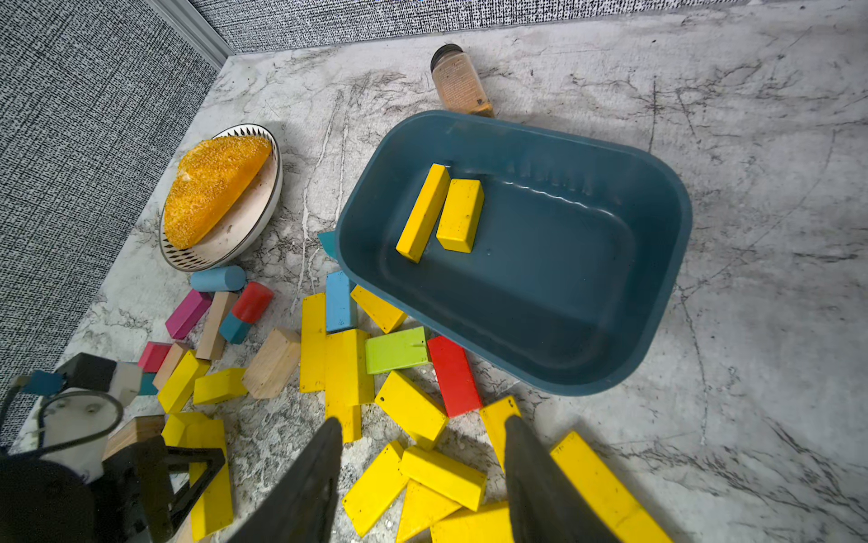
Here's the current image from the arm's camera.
Answer up or down. In the frame, which way is the dark teal tray at (x=553, y=300) from the yellow bar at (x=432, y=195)? Answer in JSON. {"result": "down"}
Which lateral side of the fingertips, as seen in the photo, is the dark teal tray at (x=553, y=300) on? Answer in JSON. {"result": "right"}
